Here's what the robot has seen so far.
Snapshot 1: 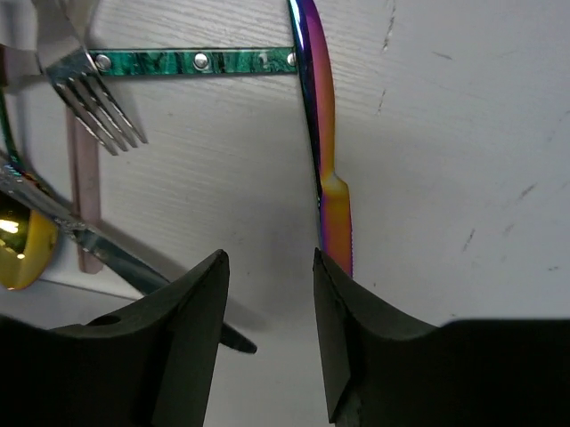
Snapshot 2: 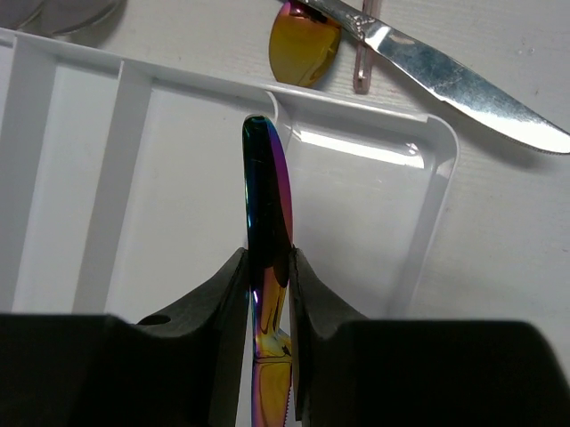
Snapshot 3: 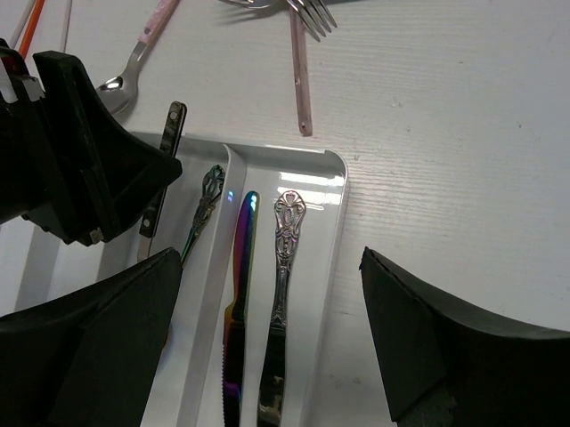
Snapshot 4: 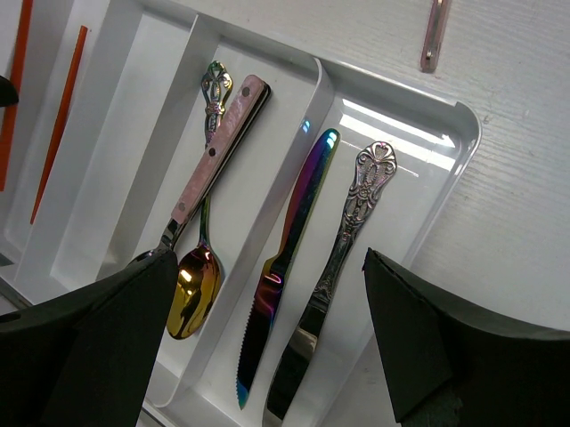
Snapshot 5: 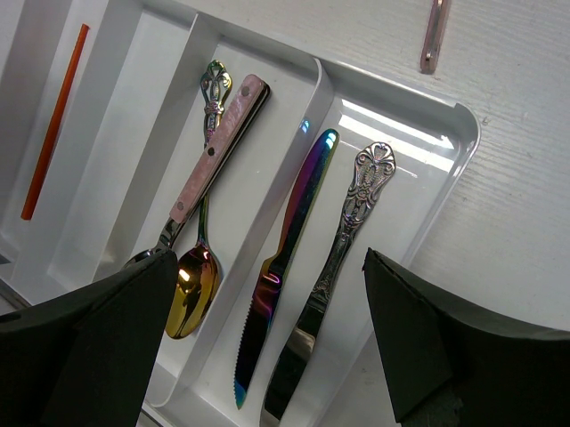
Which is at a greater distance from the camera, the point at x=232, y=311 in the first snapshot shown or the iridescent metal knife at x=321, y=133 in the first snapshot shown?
the point at x=232, y=311 in the first snapshot shown

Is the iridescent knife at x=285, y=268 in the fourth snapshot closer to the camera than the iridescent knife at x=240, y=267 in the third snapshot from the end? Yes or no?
yes

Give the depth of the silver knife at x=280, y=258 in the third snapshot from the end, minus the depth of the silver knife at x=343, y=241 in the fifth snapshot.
5.7 centimeters

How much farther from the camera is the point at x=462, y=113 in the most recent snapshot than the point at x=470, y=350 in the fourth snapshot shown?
11.5 centimeters

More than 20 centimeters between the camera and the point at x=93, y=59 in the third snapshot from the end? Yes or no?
yes

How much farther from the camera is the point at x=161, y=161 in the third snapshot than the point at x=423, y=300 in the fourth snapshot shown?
15.2 centimeters

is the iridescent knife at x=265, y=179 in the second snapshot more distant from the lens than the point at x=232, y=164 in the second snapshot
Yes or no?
no

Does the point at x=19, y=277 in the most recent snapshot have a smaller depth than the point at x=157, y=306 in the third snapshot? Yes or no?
no

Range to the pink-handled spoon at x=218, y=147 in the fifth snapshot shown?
23.7 centimeters

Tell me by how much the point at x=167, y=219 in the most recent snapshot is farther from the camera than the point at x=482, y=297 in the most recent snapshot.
6.8 centimeters

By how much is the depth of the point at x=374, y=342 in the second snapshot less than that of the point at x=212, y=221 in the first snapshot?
18.1 centimeters

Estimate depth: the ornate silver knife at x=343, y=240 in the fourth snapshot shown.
23.5 centimeters

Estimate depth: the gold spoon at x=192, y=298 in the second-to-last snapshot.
24.3 centimeters

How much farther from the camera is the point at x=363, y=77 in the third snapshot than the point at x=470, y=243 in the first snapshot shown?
7.9 centimeters

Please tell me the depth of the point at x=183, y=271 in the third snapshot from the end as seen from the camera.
31.2 centimeters

